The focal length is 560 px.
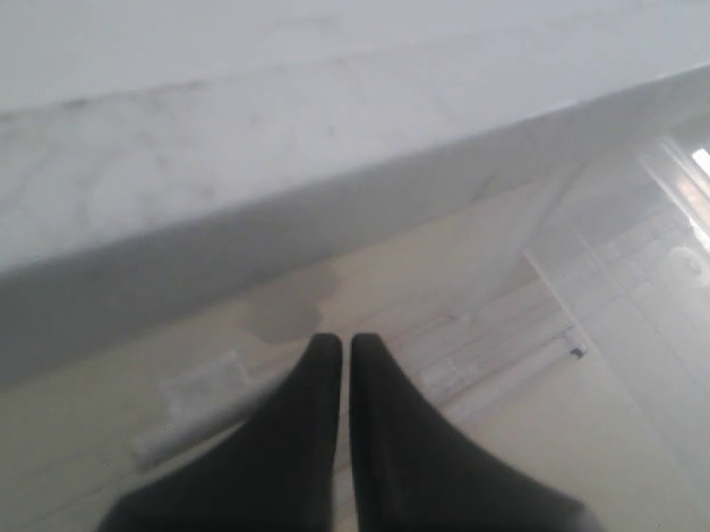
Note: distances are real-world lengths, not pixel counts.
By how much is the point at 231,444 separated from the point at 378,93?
4.9 centimetres

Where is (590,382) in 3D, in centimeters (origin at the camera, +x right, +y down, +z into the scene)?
(14.7, 7.2, 35.6)

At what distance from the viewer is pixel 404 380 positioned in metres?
0.095

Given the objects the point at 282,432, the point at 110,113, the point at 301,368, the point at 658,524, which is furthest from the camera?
the point at 658,524

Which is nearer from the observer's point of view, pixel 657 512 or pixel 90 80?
pixel 90 80

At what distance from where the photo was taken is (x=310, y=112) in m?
0.064

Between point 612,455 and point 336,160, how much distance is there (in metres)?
0.328

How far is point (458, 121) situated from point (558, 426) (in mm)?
302

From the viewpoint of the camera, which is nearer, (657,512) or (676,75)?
(676,75)

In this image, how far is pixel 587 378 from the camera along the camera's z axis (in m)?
0.356

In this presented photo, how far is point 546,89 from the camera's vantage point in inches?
3.24

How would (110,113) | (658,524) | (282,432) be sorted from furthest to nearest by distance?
(658,524) > (282,432) > (110,113)

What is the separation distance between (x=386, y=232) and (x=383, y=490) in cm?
3.3

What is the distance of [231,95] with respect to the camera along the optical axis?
0.062 metres

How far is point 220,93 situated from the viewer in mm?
62

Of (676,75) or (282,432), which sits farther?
(676,75)

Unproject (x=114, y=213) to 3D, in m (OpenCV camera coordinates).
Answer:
(-0.021, -0.005, 0.049)

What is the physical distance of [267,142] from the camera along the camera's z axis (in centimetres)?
6.0

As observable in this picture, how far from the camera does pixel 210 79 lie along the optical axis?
63mm

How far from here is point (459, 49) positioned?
0.271 feet

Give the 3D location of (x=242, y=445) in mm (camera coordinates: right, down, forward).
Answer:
(-14, 23, 72)

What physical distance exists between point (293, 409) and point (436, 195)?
38 millimetres
